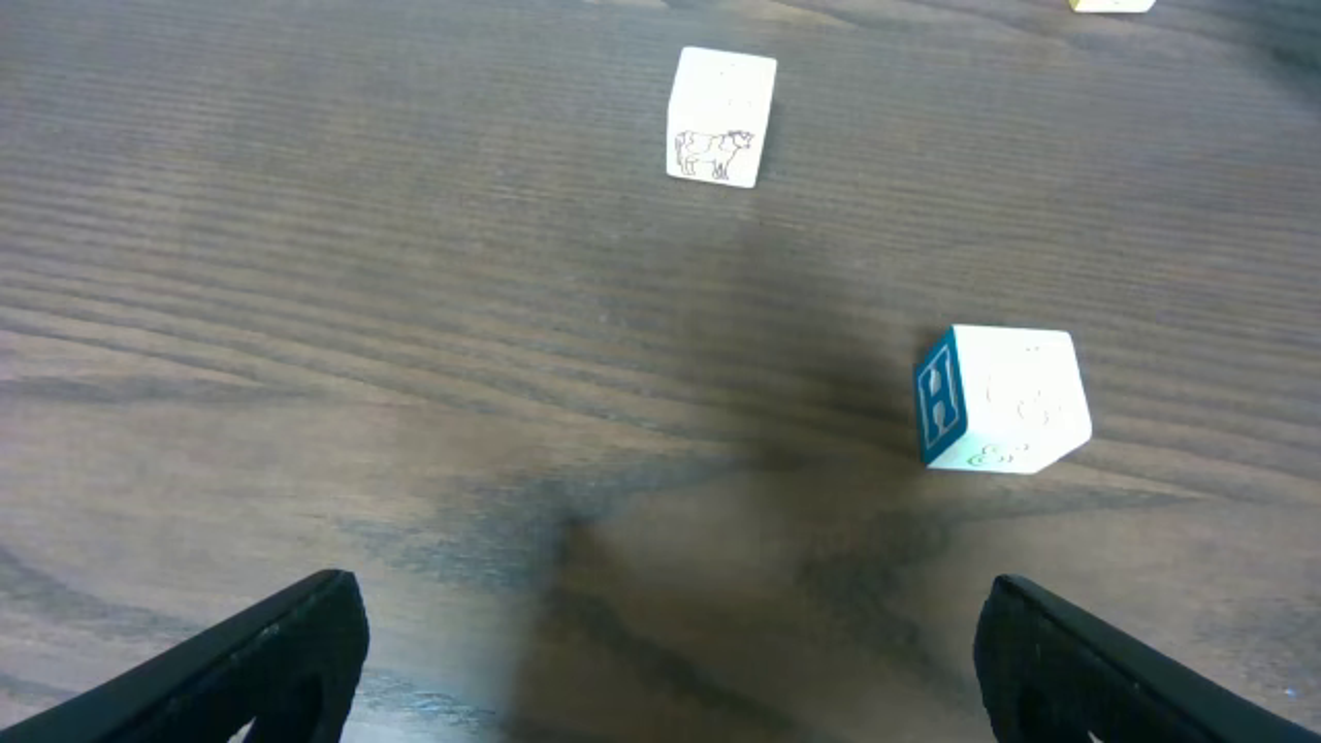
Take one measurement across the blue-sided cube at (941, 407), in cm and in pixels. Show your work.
Actual size ≈ 2.8 cm
Endpoints: (936, 344), (945, 449)
Size in the image = √((945 − 936)² + (449 − 344)²) = 105 px
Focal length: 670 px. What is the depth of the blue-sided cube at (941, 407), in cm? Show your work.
Distance from the camera = focal length × actual size ÷ size in the image = 670 × 2.8 ÷ 105 = 17.9 cm
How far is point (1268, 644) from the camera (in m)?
0.173
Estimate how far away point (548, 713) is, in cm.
16.2
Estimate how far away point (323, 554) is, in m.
0.176
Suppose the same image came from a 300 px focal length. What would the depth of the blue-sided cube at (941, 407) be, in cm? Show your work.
Distance from the camera = focal length × actual size ÷ size in the image = 300 × 2.8 ÷ 105 = 8.0 cm
